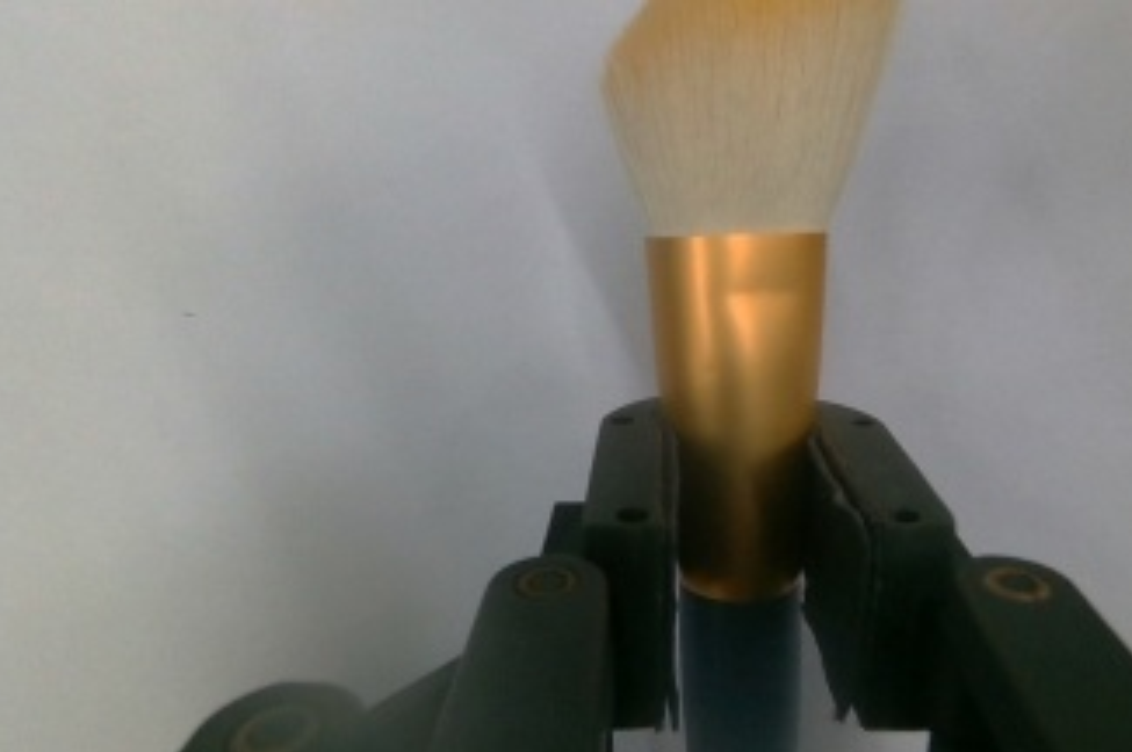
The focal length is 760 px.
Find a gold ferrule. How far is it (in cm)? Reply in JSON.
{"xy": [733, 283], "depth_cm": 7.4}
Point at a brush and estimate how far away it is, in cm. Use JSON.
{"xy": [743, 78], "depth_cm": 6.9}
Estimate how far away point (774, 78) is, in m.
0.069
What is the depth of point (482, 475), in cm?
12.9
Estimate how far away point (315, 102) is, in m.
0.126
